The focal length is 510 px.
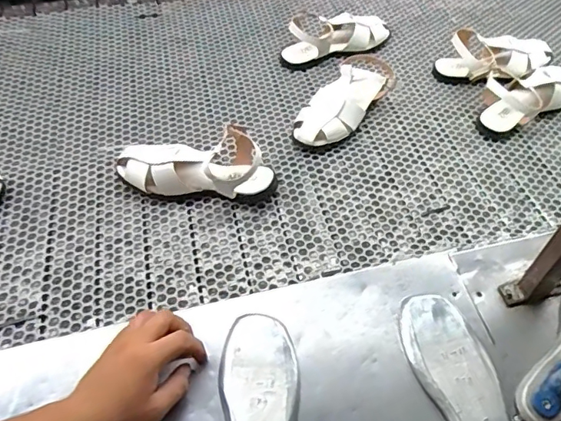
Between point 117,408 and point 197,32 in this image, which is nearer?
point 117,408

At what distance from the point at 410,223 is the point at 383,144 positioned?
171 mm

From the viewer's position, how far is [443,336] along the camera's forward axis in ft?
2.02

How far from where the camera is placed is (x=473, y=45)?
1.02 meters

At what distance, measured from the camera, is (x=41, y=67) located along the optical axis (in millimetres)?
1116

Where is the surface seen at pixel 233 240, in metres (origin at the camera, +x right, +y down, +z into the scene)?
(-0.068, 0.044, 0.757)

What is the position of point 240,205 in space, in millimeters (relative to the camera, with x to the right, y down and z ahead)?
(-61, -9, 791)

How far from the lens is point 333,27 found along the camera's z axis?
102.7 cm

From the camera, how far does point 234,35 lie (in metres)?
1.12

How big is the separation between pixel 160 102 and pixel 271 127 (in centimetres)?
25.4

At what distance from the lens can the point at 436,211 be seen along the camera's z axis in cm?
78.9

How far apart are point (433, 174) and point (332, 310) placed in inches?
13.02

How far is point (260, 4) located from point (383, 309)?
889 millimetres

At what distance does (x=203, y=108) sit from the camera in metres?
0.95

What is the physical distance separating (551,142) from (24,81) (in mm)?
1075

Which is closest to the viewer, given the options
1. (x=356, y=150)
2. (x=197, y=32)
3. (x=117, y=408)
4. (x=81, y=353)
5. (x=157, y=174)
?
(x=117, y=408)

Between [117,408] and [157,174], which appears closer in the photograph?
[117,408]

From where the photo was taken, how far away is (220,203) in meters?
0.80

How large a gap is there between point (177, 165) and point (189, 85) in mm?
301

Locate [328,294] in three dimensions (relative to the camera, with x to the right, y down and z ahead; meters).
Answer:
(0.064, 0.109, 0.667)

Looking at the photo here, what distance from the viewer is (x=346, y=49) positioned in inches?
40.84

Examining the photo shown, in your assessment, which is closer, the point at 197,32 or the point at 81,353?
the point at 81,353

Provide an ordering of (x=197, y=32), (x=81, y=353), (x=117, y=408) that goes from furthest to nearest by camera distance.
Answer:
1. (x=197, y=32)
2. (x=81, y=353)
3. (x=117, y=408)
